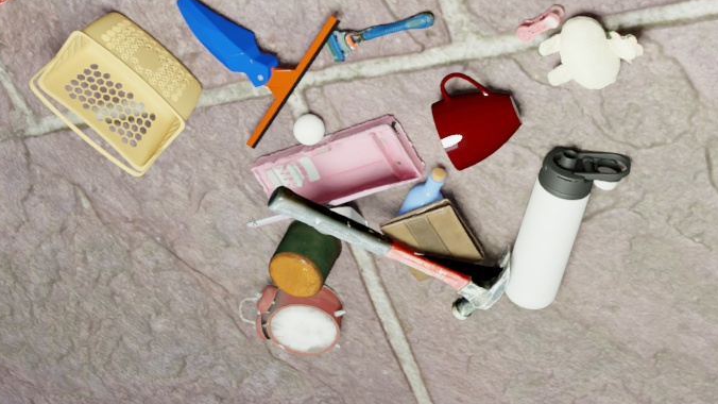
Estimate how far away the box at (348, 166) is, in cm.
126.2
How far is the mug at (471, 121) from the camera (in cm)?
113.7
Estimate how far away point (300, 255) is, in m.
1.34
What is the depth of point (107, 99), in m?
1.20
